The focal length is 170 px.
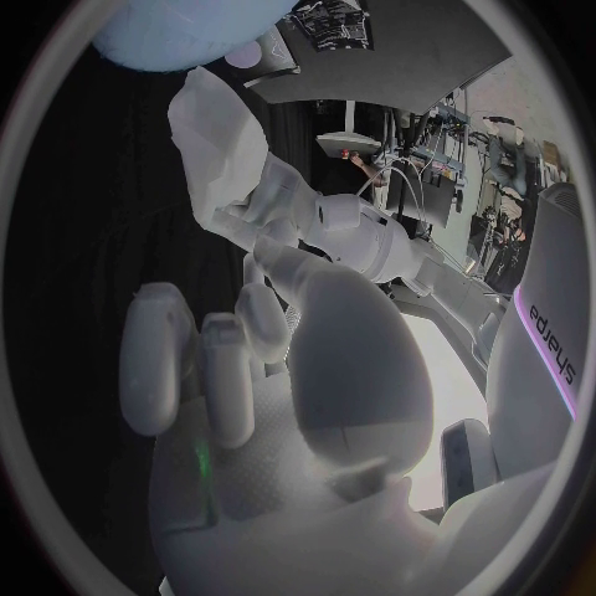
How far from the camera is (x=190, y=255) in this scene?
0.69 metres

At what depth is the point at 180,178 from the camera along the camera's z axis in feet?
1.75

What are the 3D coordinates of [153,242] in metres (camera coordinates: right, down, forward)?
(-0.534, -0.168, 0.490)

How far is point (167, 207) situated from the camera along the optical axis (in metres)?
0.51

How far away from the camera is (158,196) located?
0.46 meters

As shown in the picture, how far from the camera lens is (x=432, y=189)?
0.94 meters

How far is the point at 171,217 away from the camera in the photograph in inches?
21.57

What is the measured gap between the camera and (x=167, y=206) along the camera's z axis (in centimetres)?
51.2

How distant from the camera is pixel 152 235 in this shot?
47.9cm

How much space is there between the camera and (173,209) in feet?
1.78

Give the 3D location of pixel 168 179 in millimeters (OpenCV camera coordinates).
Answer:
(-489, -370, 479)
